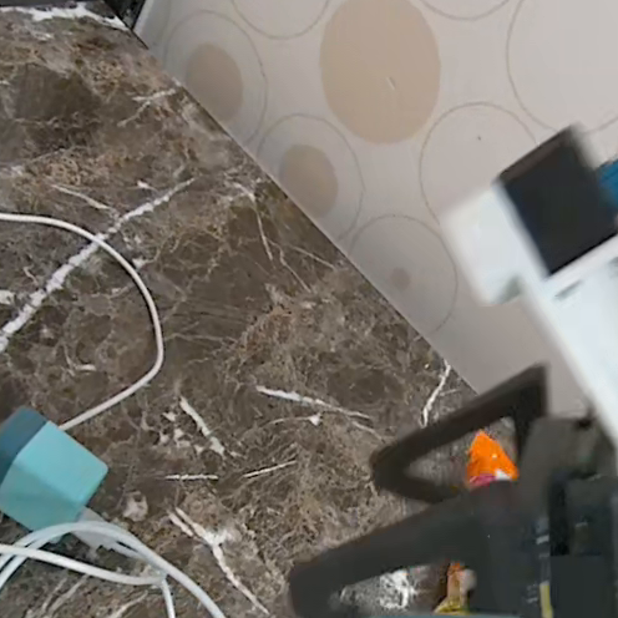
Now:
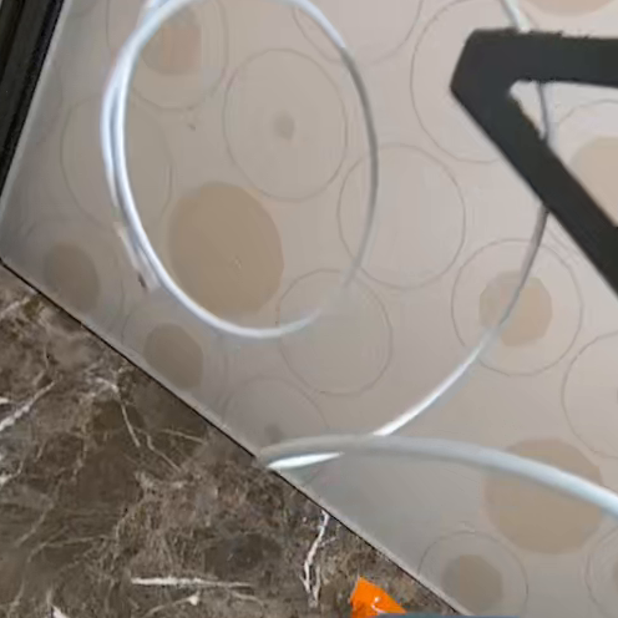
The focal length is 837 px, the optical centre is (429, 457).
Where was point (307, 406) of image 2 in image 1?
[439, 252]
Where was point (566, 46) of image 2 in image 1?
moved
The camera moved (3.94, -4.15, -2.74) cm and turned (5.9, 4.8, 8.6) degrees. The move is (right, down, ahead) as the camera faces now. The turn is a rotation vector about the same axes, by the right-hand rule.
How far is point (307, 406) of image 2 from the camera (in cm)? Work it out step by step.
Same point in image 1: (439, 252)
Lens distortion: small, but non-square pixels can throw off triangulation
Depth by eye ≈ 74.4 cm
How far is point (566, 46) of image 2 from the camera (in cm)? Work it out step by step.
Same point in image 1: it moved, so can't triangulate
Depth by eye ≈ 20.4 cm
